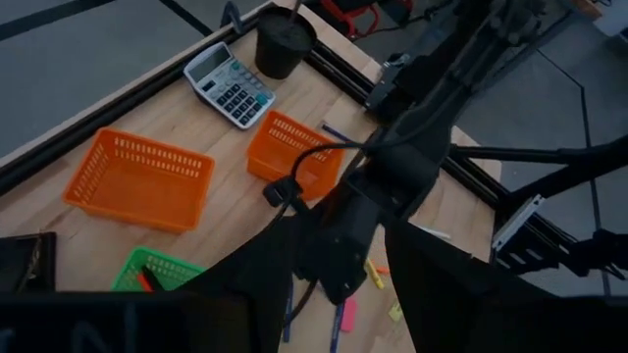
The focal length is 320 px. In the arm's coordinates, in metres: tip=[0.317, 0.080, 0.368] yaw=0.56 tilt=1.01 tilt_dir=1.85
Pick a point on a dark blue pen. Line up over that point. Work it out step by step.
Dark blue pen: at (335, 337)
Where the gripper would land: (201, 349)
Gap right in the picture: about 0.187 m
Gap up in the picture: about 0.025 m
Picture right, in the arm's axes = (cos(yaw), sin(yaw)) = (cos(0.56), sin(0.56)) = (0.847, 0.531)
Picture up, in the arm's axes = (-sin(yaw), cos(yaw)) = (-0.531, 0.847)
Move = gap right * picture right + gap up * picture up = 0.187 * (0.847, 0.531) + 0.025 * (-0.531, 0.847) = (0.145, 0.120) m
New position = tip + move = (0.317, 0.080) + (0.145, 0.120) = (0.462, 0.200) m
Length of the move = sqrt(0.145^2 + 0.120^2) = 0.188 m
Lined up already (within 0.02 m)? 0.188 >= 0.02, so no
